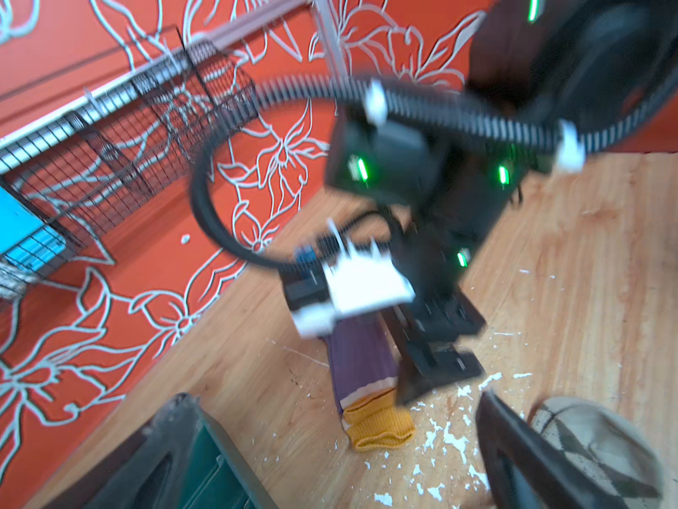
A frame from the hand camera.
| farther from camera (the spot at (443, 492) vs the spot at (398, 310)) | The spot at (443, 492) |
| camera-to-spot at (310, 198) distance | 825 mm |
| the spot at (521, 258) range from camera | 441 mm |
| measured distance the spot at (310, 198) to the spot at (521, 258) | 550 mm |
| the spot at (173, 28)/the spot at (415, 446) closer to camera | The spot at (415, 446) |
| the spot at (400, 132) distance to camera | 153 mm |
